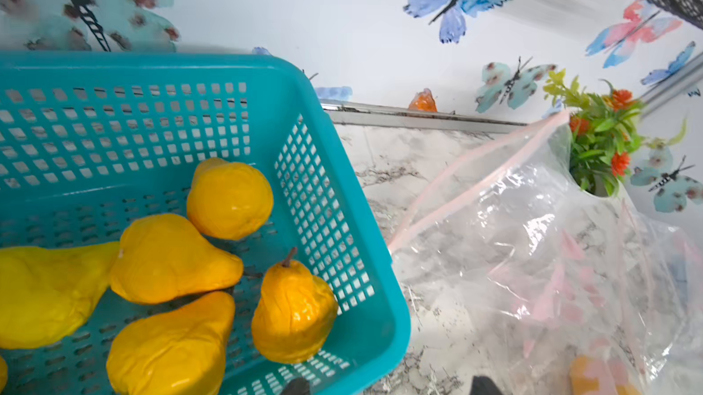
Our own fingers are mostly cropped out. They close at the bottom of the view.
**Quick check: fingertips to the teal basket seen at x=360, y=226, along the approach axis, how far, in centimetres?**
14.3 cm

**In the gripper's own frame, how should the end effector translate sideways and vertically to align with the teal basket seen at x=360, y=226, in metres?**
0.019 m left, then 0.021 m down

